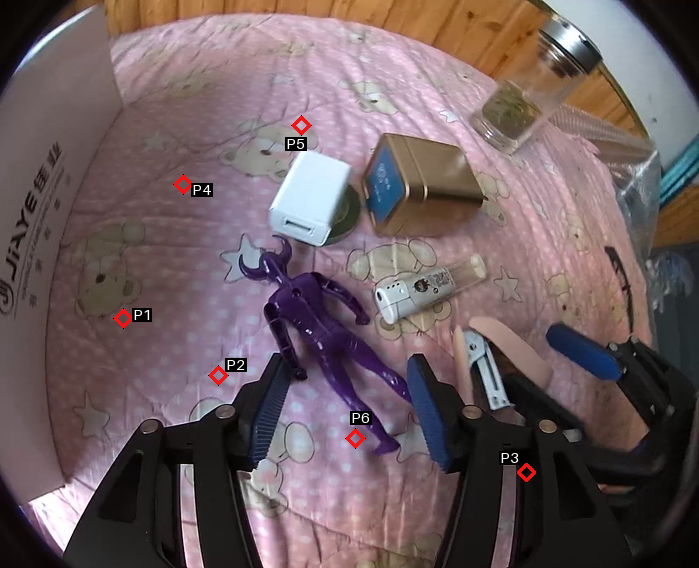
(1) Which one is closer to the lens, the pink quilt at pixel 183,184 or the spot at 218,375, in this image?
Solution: the spot at 218,375
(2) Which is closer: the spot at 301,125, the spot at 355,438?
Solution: the spot at 355,438
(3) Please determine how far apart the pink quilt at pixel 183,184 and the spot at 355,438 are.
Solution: 172 mm
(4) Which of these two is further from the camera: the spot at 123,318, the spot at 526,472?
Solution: the spot at 123,318
